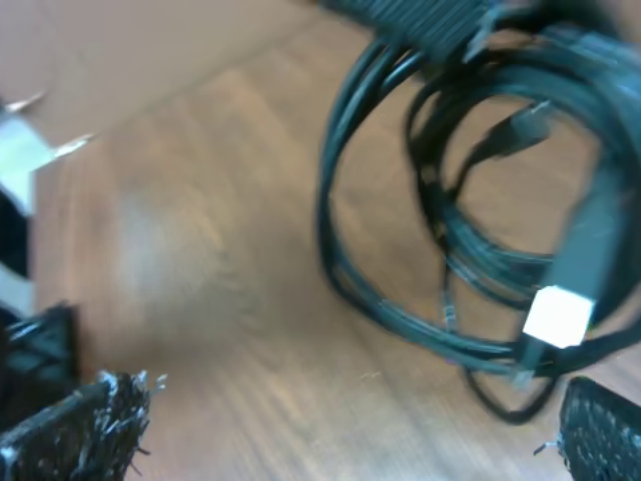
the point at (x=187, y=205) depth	65.1 cm
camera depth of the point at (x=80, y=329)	55.9 cm
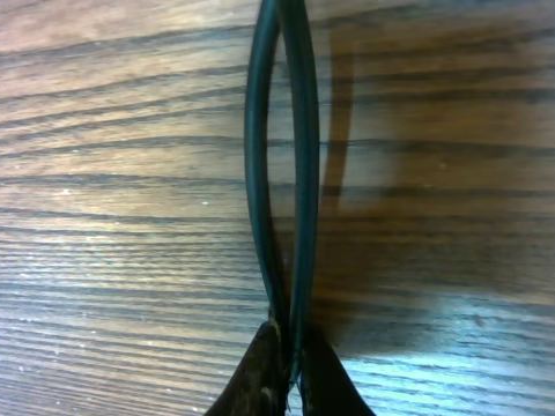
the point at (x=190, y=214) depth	9.4 cm
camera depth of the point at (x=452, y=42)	6.4 cm
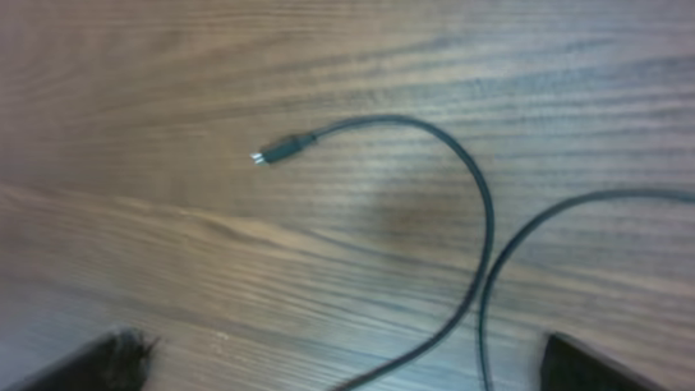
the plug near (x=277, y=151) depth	26.5 cm
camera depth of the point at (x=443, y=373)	24.6 cm
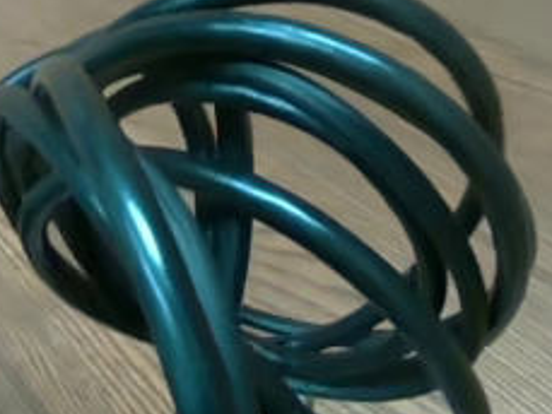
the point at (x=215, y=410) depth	8.4 cm
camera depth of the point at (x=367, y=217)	53.9 cm
